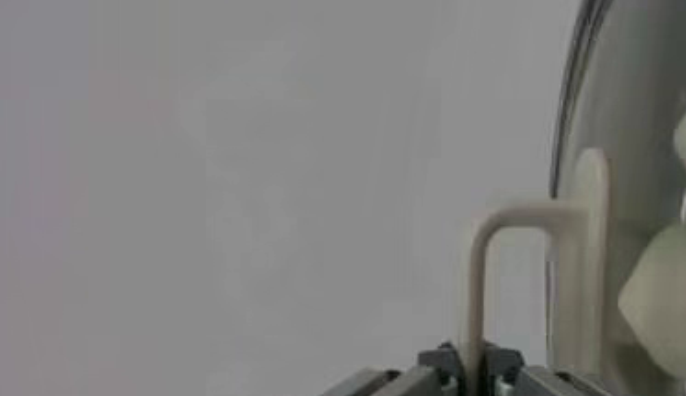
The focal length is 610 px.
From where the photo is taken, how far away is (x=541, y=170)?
49.2cm

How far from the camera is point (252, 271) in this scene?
0.526 metres

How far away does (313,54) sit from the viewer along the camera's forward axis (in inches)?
20.23

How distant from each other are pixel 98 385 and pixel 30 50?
0.282 meters

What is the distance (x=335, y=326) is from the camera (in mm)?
519

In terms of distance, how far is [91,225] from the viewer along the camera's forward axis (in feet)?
1.775

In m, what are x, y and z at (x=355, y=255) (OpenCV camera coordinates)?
(0.013, 0.048, 0.515)

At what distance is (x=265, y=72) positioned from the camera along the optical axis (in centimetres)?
51.9

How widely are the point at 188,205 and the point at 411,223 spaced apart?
7.31 inches

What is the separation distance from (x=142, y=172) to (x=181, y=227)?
55 millimetres

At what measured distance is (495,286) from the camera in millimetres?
505

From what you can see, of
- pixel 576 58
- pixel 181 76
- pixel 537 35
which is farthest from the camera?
pixel 181 76

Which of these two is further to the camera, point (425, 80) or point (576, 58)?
point (425, 80)

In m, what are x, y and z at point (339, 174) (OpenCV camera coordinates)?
(-0.001, -0.020, 0.515)

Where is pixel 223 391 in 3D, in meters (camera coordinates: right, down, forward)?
(-0.098, 0.163, 0.532)

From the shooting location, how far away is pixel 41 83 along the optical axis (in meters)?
0.542

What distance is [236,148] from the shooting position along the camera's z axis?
0.525 metres

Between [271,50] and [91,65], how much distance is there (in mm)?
148

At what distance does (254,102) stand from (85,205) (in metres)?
0.164

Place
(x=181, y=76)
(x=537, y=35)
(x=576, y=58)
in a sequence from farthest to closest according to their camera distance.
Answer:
(x=181, y=76)
(x=537, y=35)
(x=576, y=58)

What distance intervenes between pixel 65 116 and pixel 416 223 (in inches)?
11.91
